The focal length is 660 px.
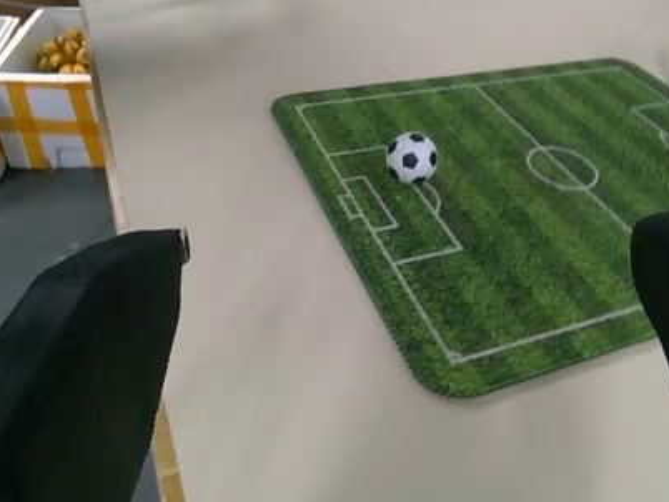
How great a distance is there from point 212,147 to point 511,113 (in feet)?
0.498

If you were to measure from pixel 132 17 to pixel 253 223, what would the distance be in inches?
8.78

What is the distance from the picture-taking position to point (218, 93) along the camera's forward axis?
0.338 metres

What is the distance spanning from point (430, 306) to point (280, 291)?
52 mm

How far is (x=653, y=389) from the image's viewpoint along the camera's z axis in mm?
200

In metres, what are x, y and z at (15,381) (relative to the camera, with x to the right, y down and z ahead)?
(-0.028, 0.011, 0.062)

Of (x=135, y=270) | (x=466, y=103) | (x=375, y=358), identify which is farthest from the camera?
(x=466, y=103)

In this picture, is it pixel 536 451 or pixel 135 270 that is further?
pixel 536 451

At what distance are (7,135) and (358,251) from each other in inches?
56.53

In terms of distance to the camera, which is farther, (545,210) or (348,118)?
(348,118)

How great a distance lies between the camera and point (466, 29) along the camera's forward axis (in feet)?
1.367

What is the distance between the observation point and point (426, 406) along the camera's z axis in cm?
19.6

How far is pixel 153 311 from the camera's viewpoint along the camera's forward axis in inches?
3.52

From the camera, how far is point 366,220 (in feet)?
0.851

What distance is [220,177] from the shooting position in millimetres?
283

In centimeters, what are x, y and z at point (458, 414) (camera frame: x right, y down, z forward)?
(3.6, 4.7, 19.3)

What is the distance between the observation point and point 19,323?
6.9 centimetres

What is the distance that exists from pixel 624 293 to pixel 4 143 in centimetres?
151.4

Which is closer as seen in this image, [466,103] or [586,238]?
[586,238]

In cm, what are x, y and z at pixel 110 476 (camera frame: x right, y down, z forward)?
(-2.5, 2.5, 7.8)

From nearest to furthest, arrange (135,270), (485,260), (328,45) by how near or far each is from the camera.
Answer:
1. (135,270)
2. (485,260)
3. (328,45)

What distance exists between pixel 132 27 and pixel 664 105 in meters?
0.315

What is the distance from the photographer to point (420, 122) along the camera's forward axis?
321 millimetres
